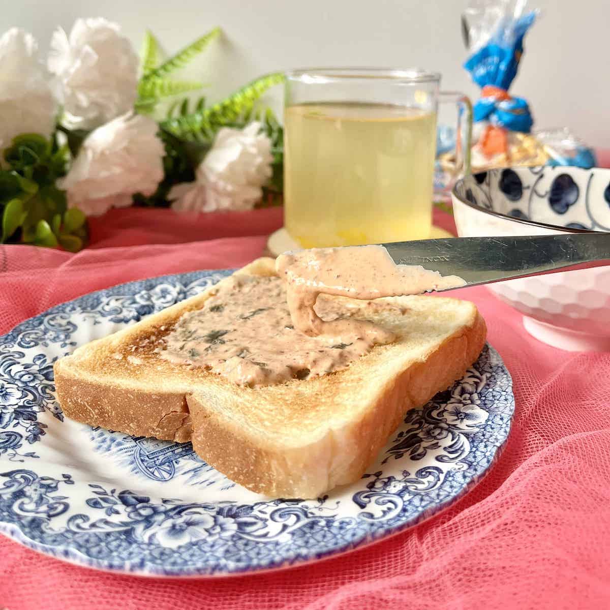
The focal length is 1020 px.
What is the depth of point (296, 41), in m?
0.66
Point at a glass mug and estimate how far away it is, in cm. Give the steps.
Pixel: (364, 154)
Endpoints: (309, 246), (414, 70)
Size in pixels = √((414 − 309)² + (246 − 70)²) = 205 px
Actual size ≈ 10.2 cm
Distance from the camera = focal length × actual size / size in pixels = 1020 × 10.2 / 205 = 50.8 cm
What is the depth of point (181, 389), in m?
0.37
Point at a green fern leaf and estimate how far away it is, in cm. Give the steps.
Pixel: (222, 111)
Endpoints: (176, 135), (284, 77)
Size in pixels = √((284 − 176)² + (135 − 77)²) = 123 px
Actual size ≈ 7.3 cm
Distance from the camera = focal length × actual size / size in pixels = 1020 × 7.3 / 123 = 60.5 cm
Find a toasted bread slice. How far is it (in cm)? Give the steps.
Pixel: (277, 414)
Endpoints: (63, 408), (475, 359)
Size in pixels = √((475 − 63)² + (408 − 359)²) = 415 px
Actual size ≈ 15.2 cm
Distance from the camera = focal length × actual size / size in pixels = 1020 × 15.2 / 415 = 37.4 cm
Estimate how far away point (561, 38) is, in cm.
69.3
